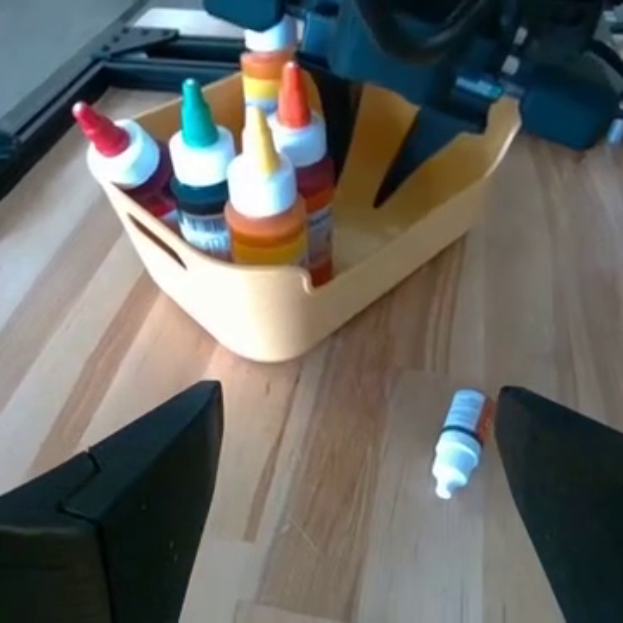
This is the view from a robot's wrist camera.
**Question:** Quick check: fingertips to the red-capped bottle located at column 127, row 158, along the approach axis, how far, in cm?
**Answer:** 14.9cm.

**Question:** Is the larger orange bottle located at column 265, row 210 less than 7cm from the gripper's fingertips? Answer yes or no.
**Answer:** No.

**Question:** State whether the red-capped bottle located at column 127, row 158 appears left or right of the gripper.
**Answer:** Left.

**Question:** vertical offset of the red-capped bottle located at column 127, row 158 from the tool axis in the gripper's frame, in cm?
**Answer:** 3.7cm up.

